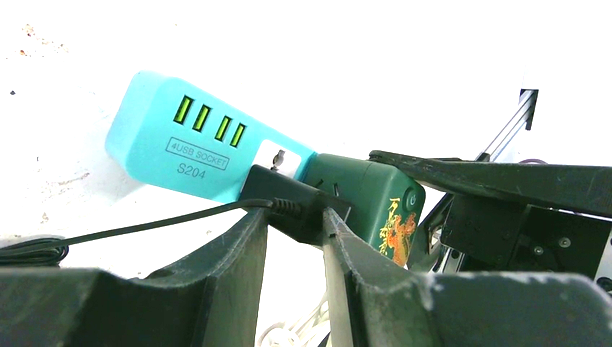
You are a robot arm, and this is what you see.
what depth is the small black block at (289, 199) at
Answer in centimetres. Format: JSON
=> {"answer_cm": 15.7}
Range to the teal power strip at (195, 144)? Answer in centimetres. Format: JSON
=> {"answer_cm": 14.5}
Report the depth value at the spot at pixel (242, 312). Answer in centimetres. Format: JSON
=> {"answer_cm": 9.0}
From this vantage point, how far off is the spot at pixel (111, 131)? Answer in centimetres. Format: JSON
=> {"answer_cm": 13.7}
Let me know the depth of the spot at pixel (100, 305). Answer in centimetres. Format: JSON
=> {"answer_cm": 3.4}
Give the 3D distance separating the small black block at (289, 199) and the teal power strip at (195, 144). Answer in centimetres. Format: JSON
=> {"answer_cm": 5.2}
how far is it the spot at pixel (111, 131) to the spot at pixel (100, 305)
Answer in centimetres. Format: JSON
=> {"answer_cm": 12.5}
